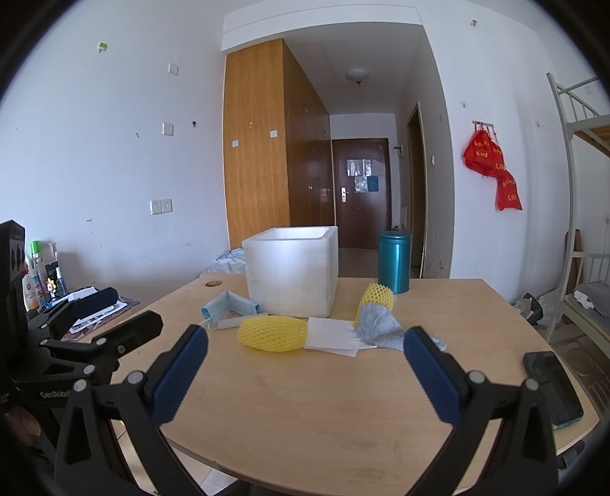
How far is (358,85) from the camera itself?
97.21 inches

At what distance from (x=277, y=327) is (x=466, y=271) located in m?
1.692

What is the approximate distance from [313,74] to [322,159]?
1.267 meters

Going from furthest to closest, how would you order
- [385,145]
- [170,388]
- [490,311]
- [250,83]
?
[385,145]
[250,83]
[490,311]
[170,388]

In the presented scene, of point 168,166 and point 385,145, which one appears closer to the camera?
point 168,166

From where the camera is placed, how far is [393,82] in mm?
2259

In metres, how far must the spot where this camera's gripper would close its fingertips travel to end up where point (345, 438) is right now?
0.172

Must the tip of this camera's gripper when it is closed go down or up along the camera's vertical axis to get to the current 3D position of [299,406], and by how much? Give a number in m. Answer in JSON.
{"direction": "down", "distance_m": 0.143}

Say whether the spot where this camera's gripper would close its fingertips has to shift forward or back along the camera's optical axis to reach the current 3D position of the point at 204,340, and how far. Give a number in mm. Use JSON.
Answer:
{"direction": "back", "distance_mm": 27}

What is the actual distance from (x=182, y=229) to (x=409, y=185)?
2866 millimetres

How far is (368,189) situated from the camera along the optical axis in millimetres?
3981

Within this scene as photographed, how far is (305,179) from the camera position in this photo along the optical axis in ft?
7.456

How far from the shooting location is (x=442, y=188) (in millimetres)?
1641

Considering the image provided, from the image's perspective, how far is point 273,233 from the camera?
581 millimetres

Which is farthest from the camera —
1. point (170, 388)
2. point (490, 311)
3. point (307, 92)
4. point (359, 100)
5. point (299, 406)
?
point (359, 100)

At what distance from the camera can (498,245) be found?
4.435ft

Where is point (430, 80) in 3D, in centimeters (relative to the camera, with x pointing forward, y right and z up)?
(135.9, 108.2, 155.8)

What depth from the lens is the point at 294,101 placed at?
181.7 centimetres

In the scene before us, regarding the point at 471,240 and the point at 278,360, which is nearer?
the point at 278,360

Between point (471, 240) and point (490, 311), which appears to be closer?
point (490, 311)

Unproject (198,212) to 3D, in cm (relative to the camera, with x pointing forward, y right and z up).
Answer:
(160.1, -80.9, 35.5)

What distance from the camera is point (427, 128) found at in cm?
177.1

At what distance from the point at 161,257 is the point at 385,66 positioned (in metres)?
2.925

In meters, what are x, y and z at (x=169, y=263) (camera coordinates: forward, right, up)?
(1.342, -0.886, -0.027)

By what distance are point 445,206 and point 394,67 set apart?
1.821 m

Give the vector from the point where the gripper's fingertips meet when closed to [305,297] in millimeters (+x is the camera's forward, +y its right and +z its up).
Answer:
(324, -2, -36)

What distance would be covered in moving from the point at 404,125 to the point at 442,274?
2.365 meters
